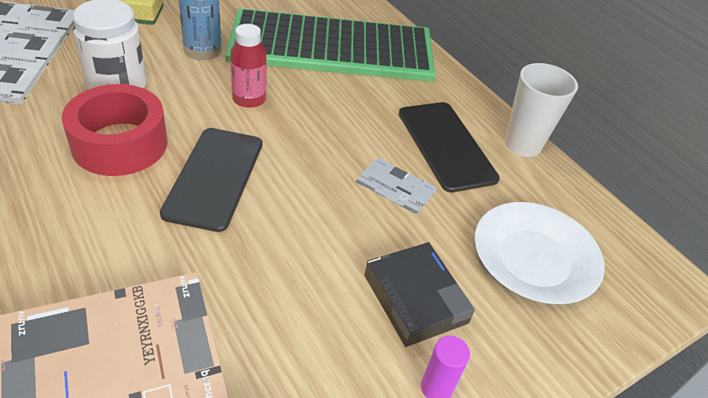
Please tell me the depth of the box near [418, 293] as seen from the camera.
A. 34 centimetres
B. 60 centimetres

B. 60 centimetres

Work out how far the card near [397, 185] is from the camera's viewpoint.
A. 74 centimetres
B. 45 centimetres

A. 74 centimetres

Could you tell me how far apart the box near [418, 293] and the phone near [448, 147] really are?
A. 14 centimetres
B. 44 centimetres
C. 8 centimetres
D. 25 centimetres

D. 25 centimetres

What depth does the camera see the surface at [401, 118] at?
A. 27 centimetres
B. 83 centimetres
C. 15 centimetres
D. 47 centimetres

B. 83 centimetres

